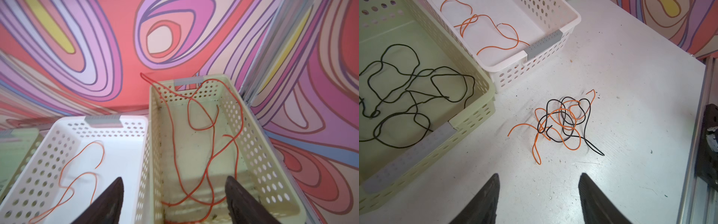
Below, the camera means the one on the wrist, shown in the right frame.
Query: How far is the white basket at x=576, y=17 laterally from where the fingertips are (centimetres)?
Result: About 7.4 cm to the right, I think.
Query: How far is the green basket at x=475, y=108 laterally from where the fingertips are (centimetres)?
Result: About 7.4 cm to the left, I think.
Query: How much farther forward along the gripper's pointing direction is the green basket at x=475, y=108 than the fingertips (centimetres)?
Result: 7.3 cm more.
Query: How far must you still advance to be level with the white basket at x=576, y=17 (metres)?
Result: Roughly 0.229 m ahead of the tips.
